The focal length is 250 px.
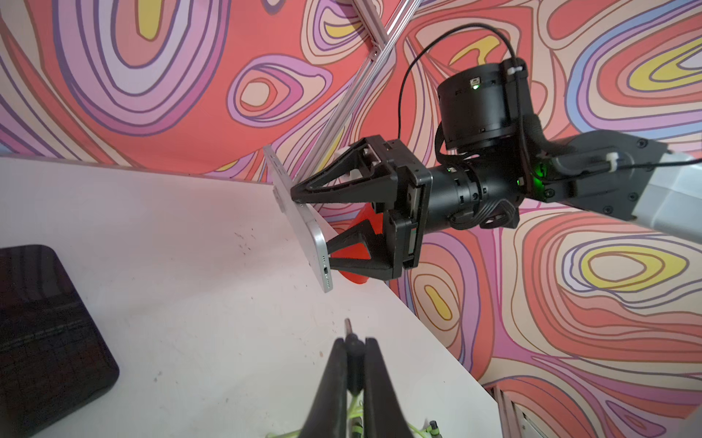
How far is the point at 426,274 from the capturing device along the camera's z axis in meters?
0.638

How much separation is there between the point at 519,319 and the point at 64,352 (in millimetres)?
703

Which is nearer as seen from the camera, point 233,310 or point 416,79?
point 233,310

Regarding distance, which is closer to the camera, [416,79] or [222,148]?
[222,148]

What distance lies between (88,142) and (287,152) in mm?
394

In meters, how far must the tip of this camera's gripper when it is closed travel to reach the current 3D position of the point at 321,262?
0.097

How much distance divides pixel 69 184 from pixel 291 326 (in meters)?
0.321

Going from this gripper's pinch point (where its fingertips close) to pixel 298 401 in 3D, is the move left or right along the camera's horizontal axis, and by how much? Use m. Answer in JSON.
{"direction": "left", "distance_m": 0.060}

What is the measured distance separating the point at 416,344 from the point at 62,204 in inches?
22.47

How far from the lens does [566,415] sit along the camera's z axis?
519mm

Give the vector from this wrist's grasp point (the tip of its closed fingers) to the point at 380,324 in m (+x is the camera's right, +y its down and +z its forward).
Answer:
(0.055, 0.148, 0.382)

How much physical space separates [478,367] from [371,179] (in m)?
0.619

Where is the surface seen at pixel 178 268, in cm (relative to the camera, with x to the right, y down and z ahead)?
(-21.6, 6.1, 30.4)

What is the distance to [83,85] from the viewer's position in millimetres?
319

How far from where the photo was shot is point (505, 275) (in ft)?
1.821

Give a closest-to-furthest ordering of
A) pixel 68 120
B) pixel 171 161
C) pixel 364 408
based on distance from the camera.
1. pixel 364 408
2. pixel 68 120
3. pixel 171 161

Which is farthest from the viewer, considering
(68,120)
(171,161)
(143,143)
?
(171,161)

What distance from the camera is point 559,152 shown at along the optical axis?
0.669 ft

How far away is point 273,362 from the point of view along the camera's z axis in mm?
288

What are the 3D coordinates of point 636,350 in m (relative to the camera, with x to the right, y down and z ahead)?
(0.547, 0.244, 0.471)

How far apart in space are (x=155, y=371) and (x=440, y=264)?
56.7 cm

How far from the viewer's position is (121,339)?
0.218 meters

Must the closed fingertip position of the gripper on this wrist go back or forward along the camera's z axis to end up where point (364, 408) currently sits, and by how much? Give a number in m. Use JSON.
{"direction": "back", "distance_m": 0.028}

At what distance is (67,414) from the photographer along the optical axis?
0.167 meters

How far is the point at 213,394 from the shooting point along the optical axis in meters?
0.229

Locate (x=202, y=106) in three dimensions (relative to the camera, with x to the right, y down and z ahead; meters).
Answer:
(-0.274, -0.186, 0.447)

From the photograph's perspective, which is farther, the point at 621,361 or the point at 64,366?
the point at 621,361
